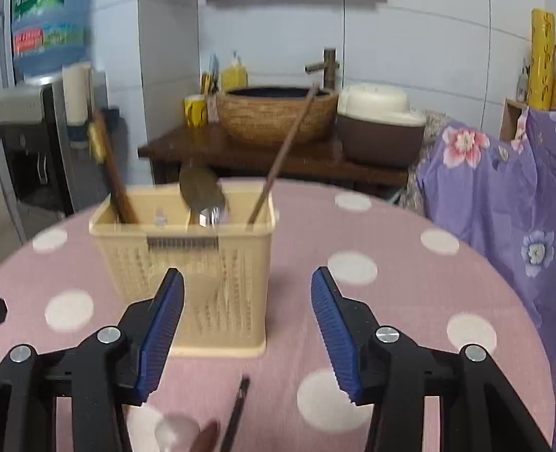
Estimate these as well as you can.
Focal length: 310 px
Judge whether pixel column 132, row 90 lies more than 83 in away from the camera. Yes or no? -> No
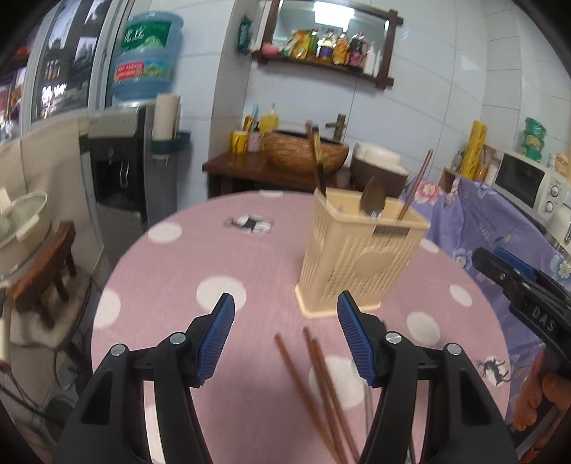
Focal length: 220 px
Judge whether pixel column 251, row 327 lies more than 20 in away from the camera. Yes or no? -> No
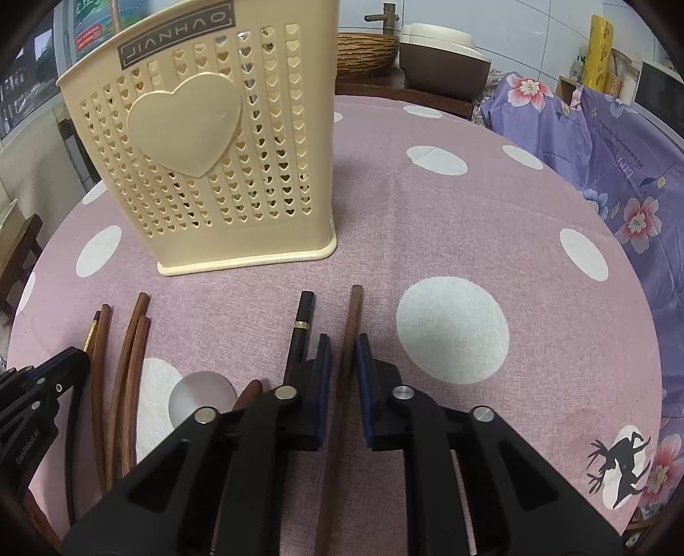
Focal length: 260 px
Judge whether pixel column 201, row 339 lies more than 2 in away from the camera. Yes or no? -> Yes
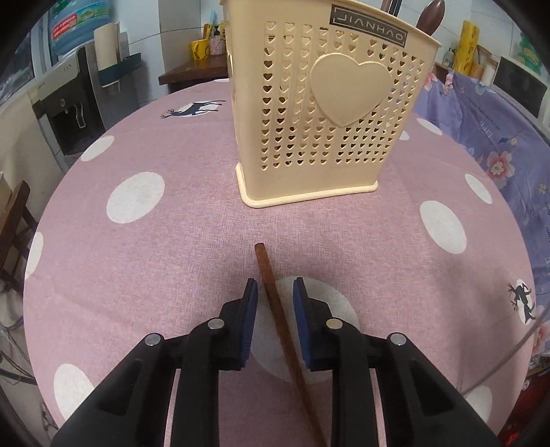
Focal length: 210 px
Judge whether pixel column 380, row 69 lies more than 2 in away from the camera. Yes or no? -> Yes
